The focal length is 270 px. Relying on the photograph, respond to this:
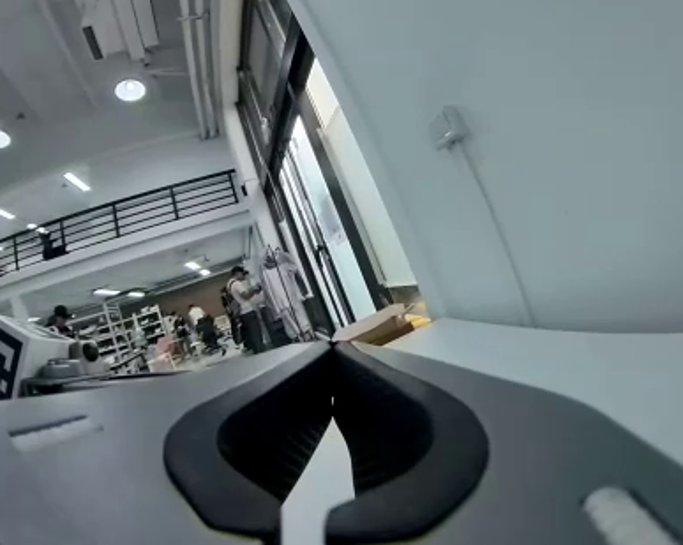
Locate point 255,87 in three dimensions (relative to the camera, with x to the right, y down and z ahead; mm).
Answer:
(-1356, -2829, 3313)

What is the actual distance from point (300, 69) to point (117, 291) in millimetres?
5606

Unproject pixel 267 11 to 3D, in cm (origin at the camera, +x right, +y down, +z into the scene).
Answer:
(-78.3, -271.1, 187.1)

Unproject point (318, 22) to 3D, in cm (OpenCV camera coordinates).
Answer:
(-9.1, -106.7, 81.5)

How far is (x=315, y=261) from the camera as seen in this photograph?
314.3cm

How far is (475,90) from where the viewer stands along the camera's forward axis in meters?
0.465

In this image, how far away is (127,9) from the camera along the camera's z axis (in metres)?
1.949

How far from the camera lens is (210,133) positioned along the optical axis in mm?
4604

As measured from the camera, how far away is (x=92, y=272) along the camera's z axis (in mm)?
4170

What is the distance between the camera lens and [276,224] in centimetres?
431.2

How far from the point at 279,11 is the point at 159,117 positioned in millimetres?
4040

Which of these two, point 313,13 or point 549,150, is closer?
point 549,150

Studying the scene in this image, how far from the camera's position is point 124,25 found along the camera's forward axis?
2167mm

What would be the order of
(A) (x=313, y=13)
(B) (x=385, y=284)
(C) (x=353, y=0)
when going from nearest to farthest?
1. (C) (x=353, y=0)
2. (A) (x=313, y=13)
3. (B) (x=385, y=284)

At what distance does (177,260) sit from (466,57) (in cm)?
561.3

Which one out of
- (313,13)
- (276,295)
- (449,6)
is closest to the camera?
(449,6)

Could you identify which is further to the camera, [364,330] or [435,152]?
[364,330]

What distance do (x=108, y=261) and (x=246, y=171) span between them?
11.086 ft

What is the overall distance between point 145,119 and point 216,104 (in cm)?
164.1

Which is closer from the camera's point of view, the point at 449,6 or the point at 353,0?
the point at 449,6

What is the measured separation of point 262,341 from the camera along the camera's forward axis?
426.0cm

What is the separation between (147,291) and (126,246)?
1027mm

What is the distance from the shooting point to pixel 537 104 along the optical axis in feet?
1.217
